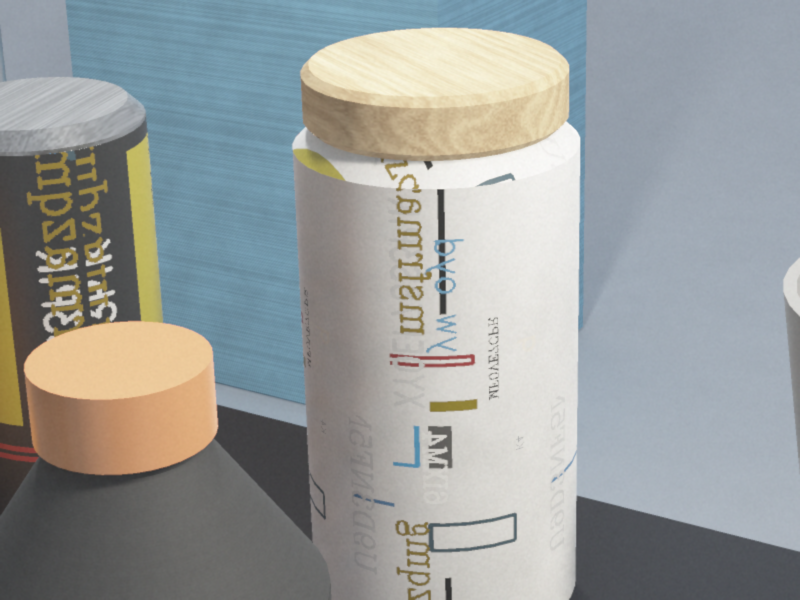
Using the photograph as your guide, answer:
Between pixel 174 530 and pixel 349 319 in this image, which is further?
pixel 349 319

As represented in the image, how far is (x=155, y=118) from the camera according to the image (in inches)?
81.73

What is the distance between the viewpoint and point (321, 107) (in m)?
0.430

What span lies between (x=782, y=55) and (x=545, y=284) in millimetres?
3049

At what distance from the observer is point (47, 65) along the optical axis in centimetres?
345.6

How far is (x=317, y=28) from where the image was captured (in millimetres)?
1921

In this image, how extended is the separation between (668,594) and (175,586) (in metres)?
0.232

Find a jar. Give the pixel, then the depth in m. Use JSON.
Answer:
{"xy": [440, 314], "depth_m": 0.431}

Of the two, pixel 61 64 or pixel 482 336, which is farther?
pixel 61 64

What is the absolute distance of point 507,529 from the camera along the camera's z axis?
0.457 meters

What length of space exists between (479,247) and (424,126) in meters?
0.031

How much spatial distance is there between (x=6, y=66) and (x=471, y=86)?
123.85 inches

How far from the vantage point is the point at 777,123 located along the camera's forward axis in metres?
3.018

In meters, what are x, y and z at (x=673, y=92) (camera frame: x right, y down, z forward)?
(0.463, -0.352, 3.192)

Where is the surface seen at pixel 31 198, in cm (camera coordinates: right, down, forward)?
(-8.7, -2.4, 44.4)

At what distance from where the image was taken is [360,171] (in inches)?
16.76

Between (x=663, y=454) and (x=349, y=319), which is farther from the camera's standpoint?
(x=663, y=454)

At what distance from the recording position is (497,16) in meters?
1.949
